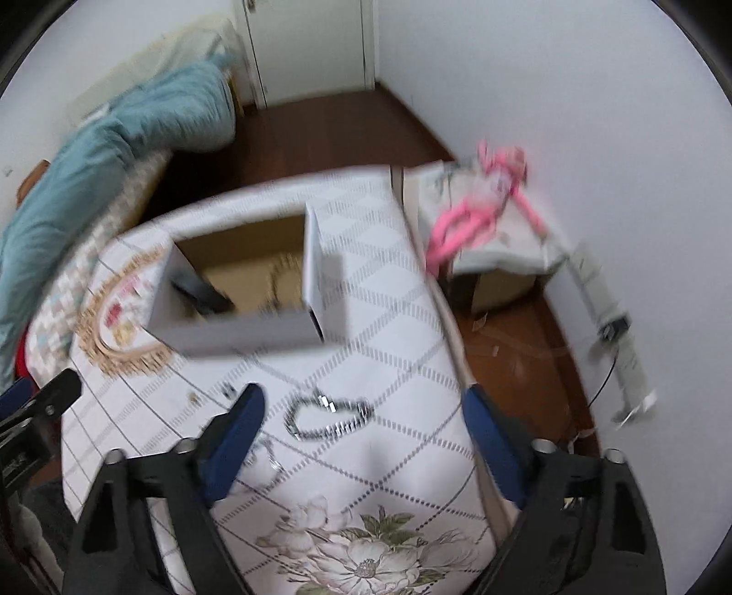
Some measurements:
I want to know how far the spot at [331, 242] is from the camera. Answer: 33.9 centimetres
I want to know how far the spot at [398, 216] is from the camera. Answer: 36.4 centimetres
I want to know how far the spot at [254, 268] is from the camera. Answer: 32.4 centimetres
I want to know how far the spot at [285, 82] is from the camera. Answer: 154.4 centimetres
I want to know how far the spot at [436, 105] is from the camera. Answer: 101.3 centimetres
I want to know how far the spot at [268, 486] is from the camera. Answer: 21.2 centimetres
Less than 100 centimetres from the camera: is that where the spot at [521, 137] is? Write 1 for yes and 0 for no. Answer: 1
